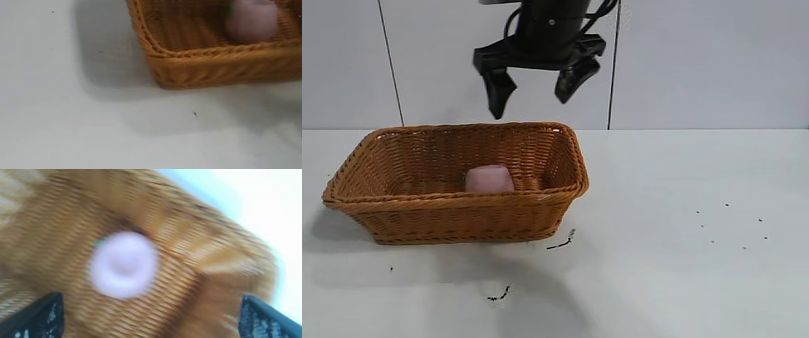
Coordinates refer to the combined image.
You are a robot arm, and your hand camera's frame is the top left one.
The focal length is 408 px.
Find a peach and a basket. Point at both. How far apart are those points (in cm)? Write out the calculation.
Peach: at (253, 18), depth ≈ 44.7 cm
Basket: at (206, 69), depth ≈ 39.7 cm
Difference across the image ≈ 8.9 cm
Depth difference = 44.7 − 39.7 = 5.0 cm
Straight-line distance = √(difference across the image² + depth difference²) = √(8.9² + 5.0²) = 10.2 cm
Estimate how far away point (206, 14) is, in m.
0.51
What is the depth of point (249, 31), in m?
0.45
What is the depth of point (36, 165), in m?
0.38
